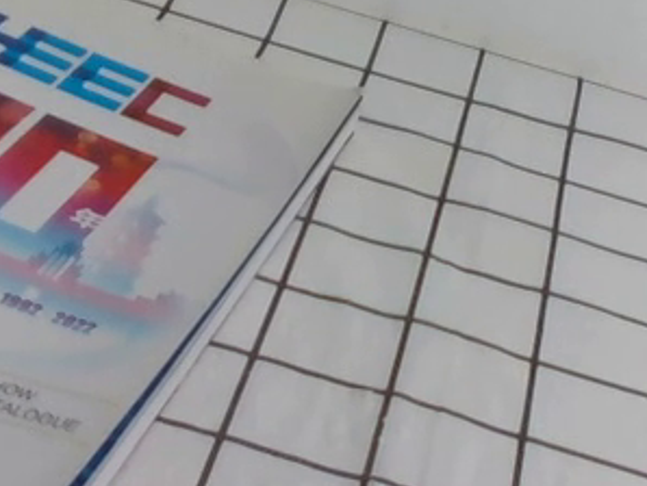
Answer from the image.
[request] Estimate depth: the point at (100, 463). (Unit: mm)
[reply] 381 mm
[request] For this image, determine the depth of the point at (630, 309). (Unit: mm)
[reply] 504 mm
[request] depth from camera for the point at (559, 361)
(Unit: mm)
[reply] 473 mm
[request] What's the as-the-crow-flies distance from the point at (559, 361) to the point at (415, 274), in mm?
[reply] 63 mm
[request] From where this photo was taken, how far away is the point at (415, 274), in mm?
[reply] 494 mm
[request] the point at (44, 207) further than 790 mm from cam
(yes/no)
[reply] no
